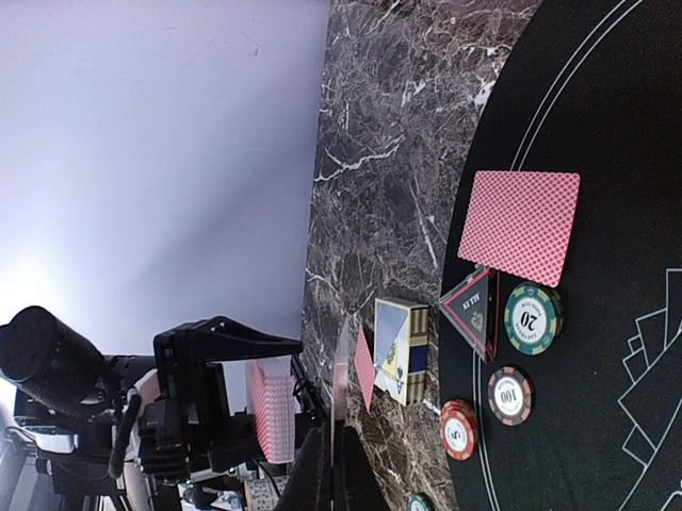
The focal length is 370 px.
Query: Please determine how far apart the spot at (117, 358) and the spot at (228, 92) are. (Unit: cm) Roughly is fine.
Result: 48 cm
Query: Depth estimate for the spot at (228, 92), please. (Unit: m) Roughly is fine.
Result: 0.57 m
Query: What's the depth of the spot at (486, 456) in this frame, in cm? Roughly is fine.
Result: 22 cm
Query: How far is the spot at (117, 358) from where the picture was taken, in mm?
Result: 254 mm
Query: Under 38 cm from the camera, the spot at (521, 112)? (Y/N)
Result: Y
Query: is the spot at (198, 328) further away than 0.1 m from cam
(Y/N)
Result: Y
